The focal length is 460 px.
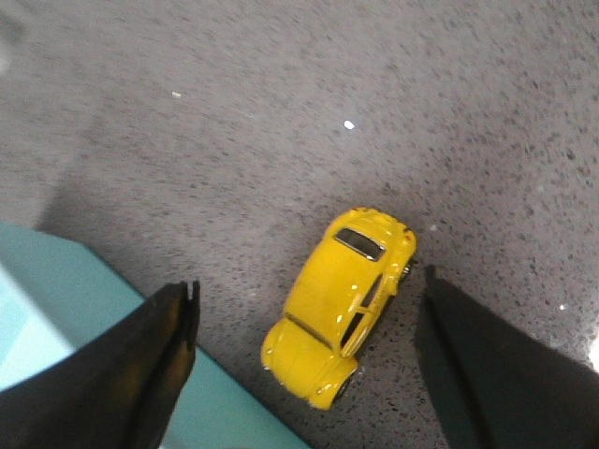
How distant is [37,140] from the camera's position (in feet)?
1.287

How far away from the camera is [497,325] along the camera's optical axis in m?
0.084

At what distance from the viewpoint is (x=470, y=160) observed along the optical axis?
246 millimetres

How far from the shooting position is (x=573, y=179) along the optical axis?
0.737ft

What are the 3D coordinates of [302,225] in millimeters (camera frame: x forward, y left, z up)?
(277, -2, -13)

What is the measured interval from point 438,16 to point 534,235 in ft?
0.452

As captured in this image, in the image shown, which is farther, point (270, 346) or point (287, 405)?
point (287, 405)

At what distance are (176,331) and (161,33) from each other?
32.0cm

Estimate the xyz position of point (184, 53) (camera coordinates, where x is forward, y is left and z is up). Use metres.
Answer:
(0.348, 0.087, 0.113)

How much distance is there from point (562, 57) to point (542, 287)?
11.9 cm

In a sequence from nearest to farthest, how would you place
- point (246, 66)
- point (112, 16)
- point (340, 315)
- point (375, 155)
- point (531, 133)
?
point (340, 315), point (531, 133), point (375, 155), point (246, 66), point (112, 16)

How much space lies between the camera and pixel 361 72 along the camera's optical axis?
0.284 m

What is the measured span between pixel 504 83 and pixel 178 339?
8.72 inches

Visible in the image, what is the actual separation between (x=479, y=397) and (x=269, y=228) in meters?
0.210

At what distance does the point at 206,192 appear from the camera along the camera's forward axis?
31.1 centimetres

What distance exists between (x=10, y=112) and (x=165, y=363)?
416 millimetres

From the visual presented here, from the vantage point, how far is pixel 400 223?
0.241 metres

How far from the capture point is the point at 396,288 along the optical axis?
0.775 feet

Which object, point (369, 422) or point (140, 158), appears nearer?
point (369, 422)

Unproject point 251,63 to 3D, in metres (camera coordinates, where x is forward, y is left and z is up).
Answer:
(0.320, 0.034, 0.098)

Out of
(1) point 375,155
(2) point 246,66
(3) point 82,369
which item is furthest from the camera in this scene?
(2) point 246,66

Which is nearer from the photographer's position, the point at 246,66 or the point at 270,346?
the point at 270,346

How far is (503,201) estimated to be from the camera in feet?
0.771
